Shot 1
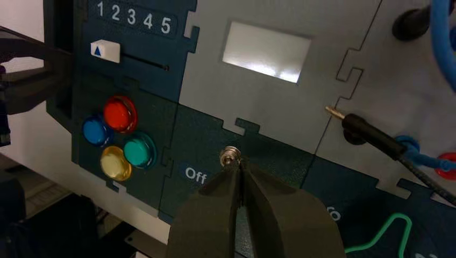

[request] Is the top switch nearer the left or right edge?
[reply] left
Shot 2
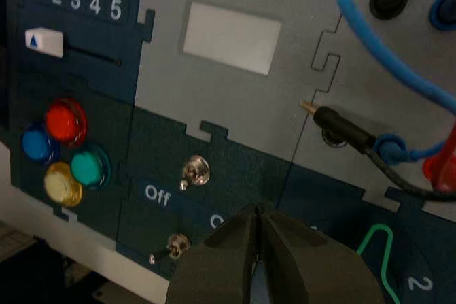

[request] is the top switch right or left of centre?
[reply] left
